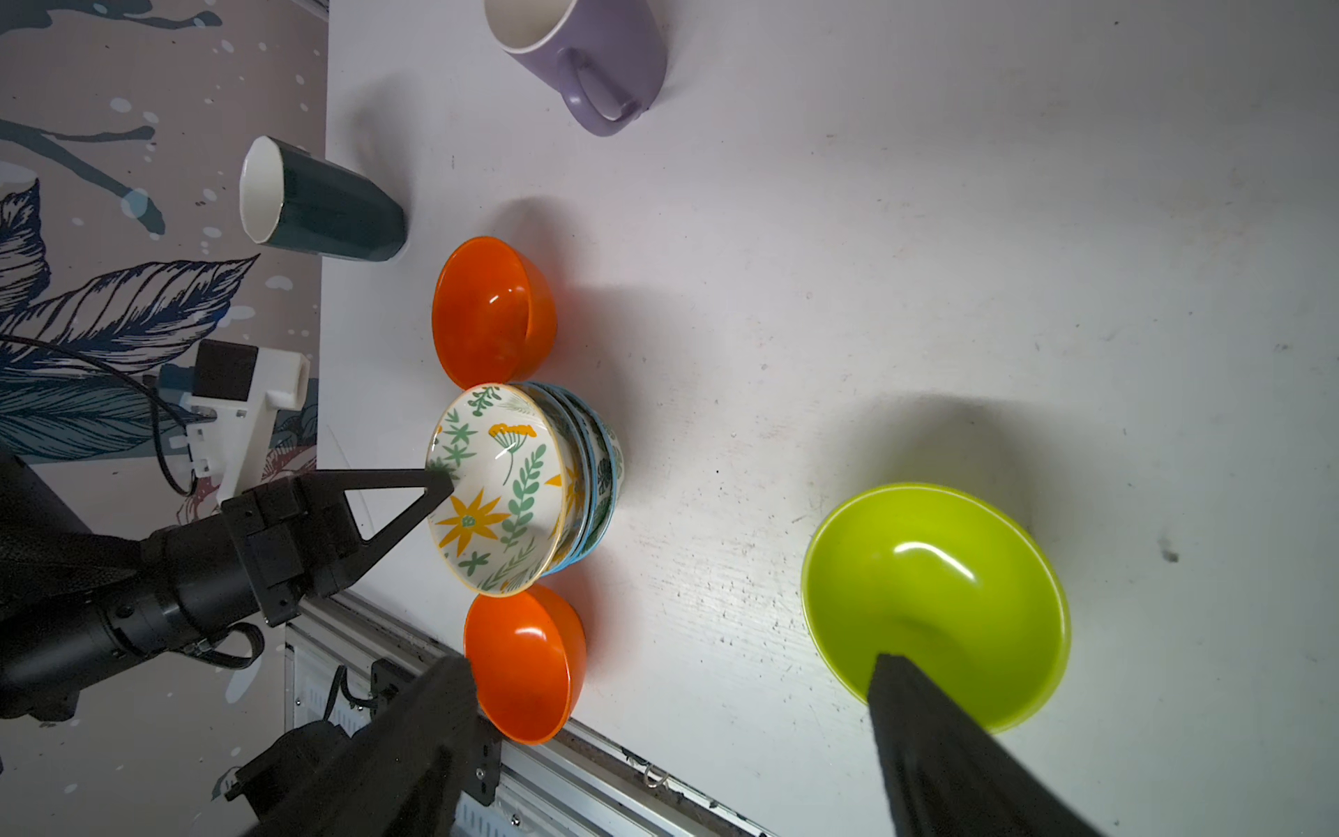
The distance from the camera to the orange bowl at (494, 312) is 396 millimeters.
